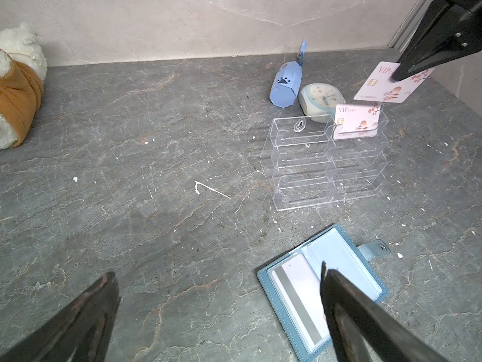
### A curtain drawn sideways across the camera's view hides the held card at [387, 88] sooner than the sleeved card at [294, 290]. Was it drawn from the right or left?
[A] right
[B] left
A

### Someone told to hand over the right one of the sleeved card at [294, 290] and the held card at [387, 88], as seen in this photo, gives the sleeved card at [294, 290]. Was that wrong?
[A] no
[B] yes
B

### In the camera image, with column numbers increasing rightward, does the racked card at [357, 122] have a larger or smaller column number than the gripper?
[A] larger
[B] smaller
A

